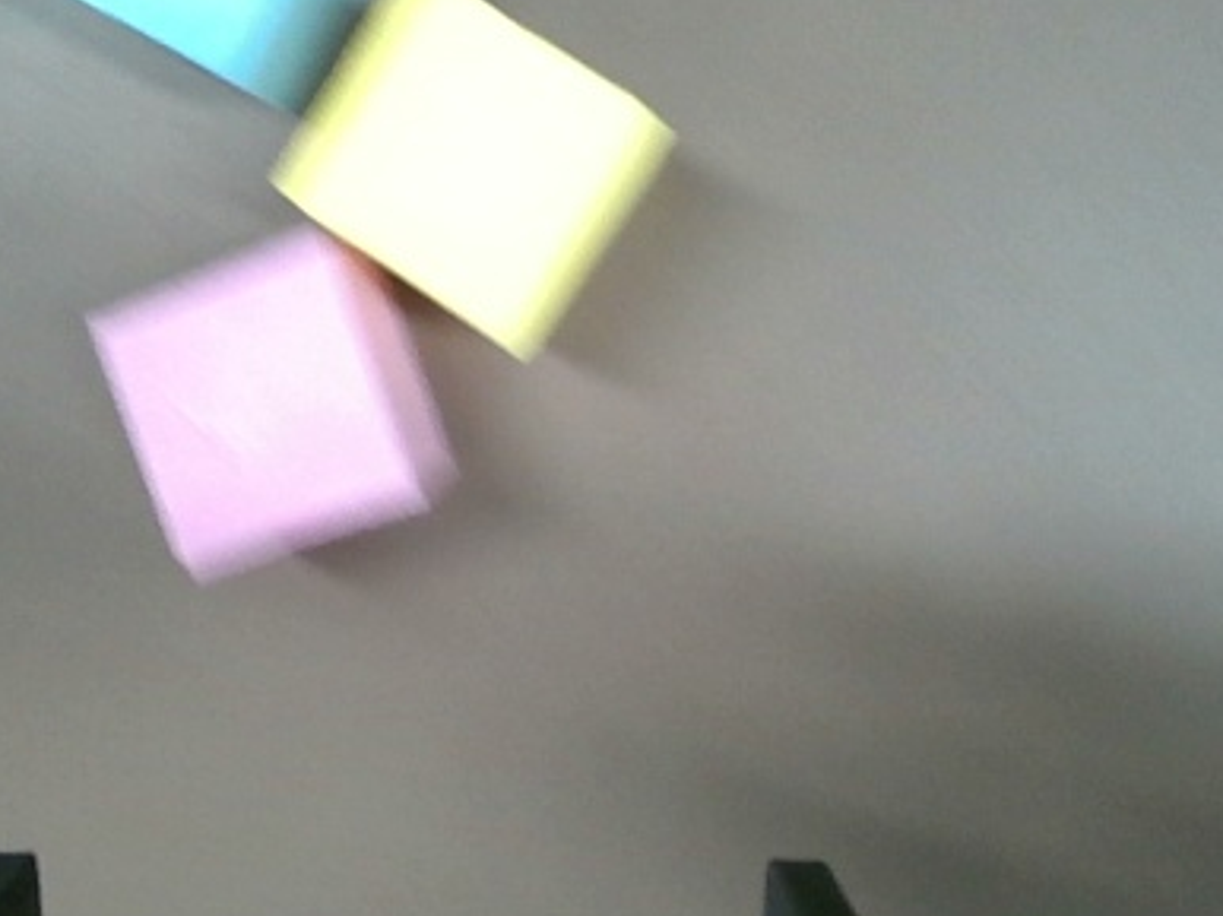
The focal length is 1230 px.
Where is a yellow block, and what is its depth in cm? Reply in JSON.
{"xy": [457, 150], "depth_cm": 27.1}
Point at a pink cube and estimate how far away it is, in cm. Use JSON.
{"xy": [274, 404], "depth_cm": 28.7}
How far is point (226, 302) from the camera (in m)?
0.285
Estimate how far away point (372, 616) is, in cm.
35.3
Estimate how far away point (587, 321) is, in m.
0.334
